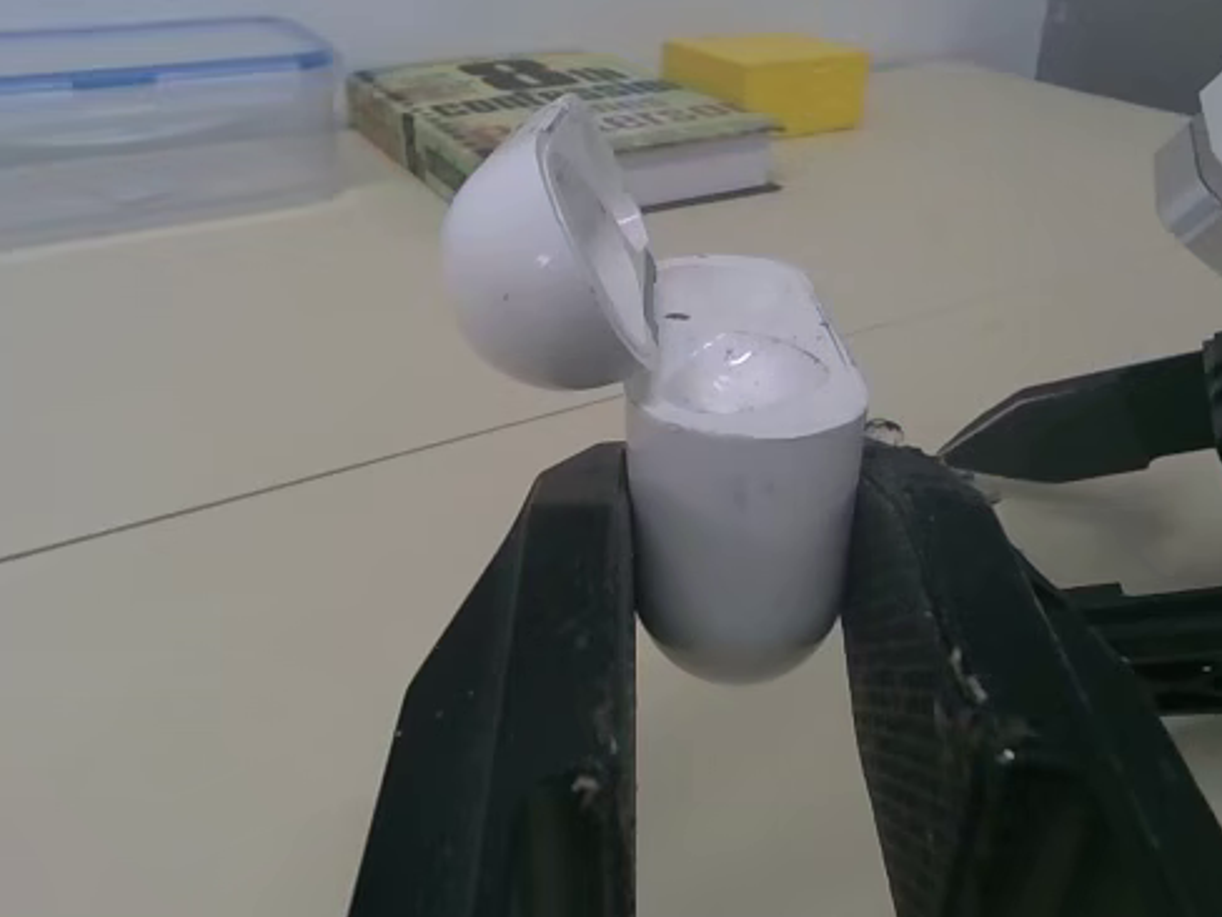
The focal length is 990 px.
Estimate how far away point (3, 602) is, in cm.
24.0
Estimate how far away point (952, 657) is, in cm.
6.3
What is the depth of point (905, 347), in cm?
36.8
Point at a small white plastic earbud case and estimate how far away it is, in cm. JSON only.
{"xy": [744, 392], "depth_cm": 8.1}
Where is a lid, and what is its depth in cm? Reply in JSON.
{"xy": [544, 236], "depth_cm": 7.3}
